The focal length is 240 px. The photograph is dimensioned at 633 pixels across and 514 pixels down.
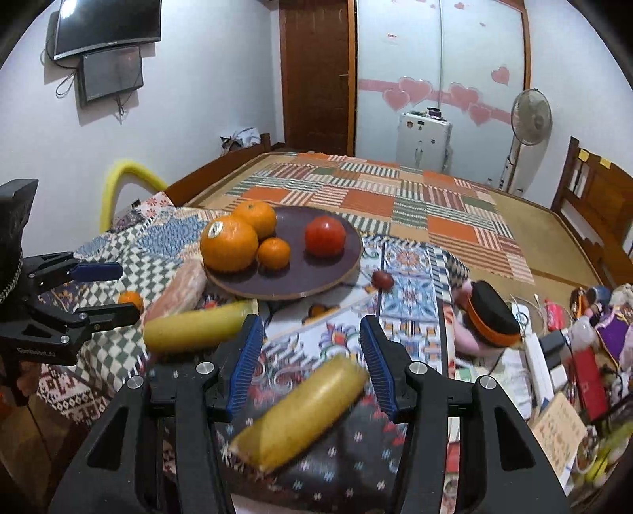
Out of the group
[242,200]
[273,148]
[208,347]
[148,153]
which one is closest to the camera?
[208,347]

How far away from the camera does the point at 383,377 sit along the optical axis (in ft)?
0.259

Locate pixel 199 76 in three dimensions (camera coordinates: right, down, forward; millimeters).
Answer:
(-818, -1396, 1306)

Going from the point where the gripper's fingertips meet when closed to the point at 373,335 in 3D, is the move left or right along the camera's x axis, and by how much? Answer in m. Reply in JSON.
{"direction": "right", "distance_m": 0.027}

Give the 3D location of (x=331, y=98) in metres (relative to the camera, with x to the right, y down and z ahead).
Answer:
(0.244, -1.790, 2.232)

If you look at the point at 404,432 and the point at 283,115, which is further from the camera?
the point at 283,115

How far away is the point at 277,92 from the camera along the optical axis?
7.747 ft

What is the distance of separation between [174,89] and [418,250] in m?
1.769

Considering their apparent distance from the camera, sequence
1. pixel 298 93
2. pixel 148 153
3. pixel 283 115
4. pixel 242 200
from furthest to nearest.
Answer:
pixel 283 115 > pixel 298 93 > pixel 148 153 > pixel 242 200

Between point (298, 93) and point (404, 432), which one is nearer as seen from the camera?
point (404, 432)

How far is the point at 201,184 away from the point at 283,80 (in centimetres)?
218.8

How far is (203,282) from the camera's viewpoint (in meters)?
0.249

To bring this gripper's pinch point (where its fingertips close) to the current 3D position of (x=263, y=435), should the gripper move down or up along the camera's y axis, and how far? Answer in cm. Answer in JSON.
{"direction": "down", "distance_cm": 7.3}

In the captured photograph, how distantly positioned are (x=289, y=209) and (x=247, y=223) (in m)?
0.119

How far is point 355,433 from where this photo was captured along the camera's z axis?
0.149 m

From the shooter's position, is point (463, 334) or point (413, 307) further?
point (463, 334)

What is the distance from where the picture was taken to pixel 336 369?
16.1 cm

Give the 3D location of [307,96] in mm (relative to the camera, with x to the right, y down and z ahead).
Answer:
(-10, -1873, 2298)

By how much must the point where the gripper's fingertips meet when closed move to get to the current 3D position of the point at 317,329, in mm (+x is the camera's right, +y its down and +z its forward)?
(7, 28, 99)

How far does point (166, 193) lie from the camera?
76.5cm

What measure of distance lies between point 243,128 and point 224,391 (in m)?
2.473

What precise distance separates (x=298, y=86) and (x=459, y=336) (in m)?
2.868

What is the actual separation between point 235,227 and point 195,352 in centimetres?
13.6

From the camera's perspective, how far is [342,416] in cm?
16.1

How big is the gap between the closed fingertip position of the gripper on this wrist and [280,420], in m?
0.067

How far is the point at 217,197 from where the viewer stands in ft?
3.009

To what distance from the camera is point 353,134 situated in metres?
1.889
